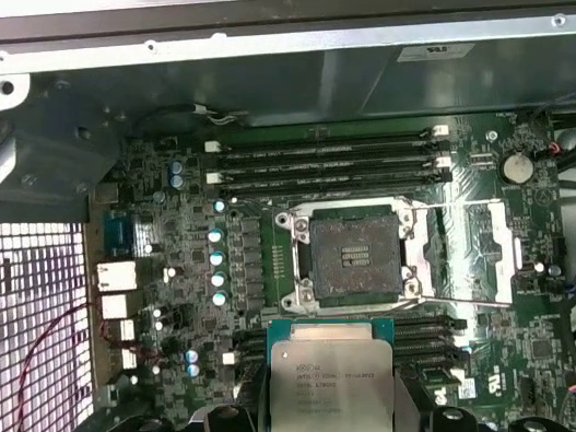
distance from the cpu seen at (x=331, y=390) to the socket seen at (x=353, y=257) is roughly 145 millimeters
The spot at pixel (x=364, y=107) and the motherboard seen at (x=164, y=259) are 164 millimeters apart.
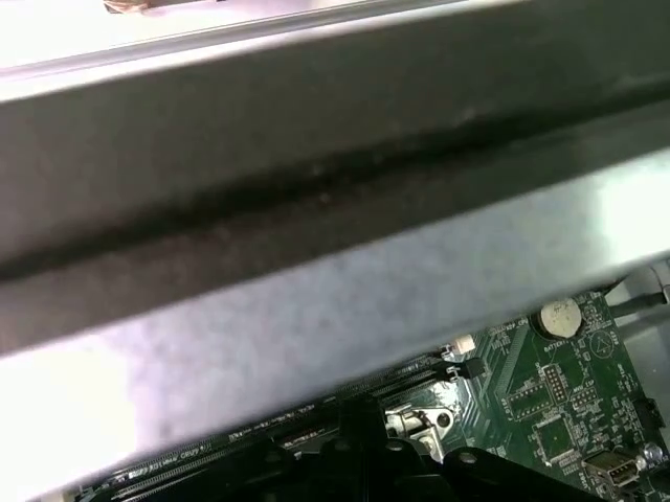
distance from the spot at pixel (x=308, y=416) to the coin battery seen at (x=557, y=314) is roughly 116 millimeters
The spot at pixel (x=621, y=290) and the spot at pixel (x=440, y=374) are 117 millimeters apart.
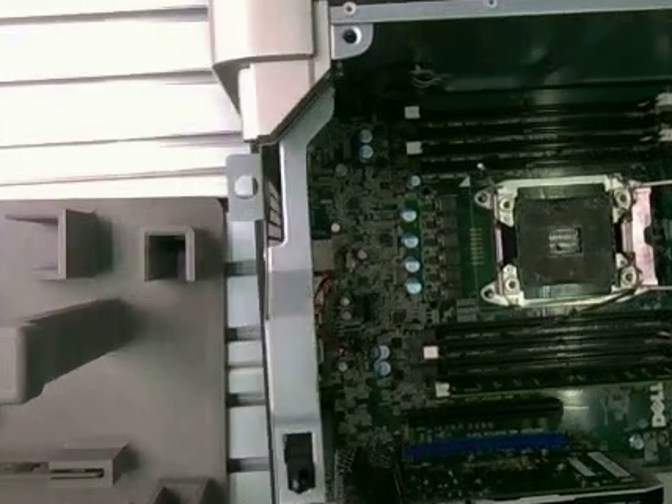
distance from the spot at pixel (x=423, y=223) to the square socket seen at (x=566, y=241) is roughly 84 millimeters
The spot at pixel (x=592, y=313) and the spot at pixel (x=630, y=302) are 24 millimeters apart.
